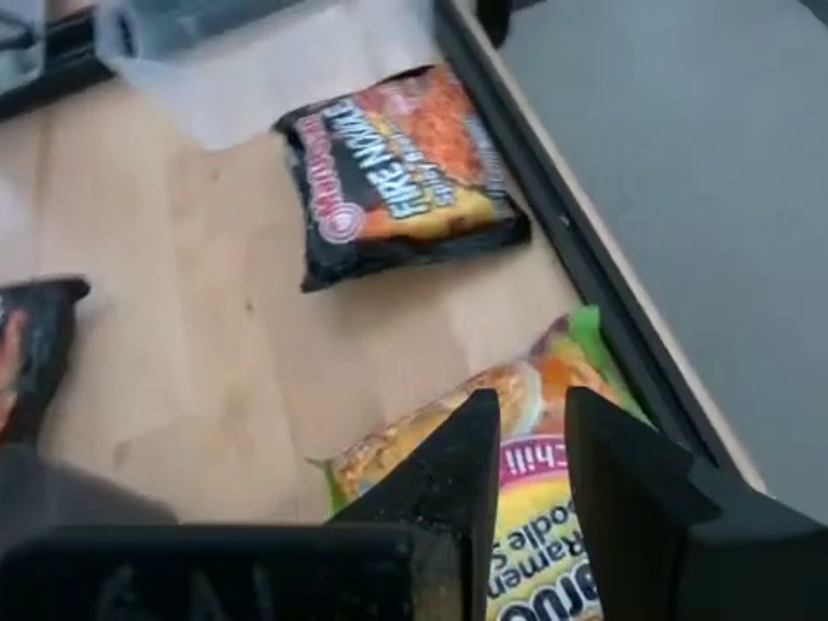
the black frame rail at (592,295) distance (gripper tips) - 16.9 cm
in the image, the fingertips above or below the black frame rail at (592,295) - below
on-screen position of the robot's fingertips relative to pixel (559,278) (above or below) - below
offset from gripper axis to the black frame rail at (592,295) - 4.6 cm right; 3.0 cm down
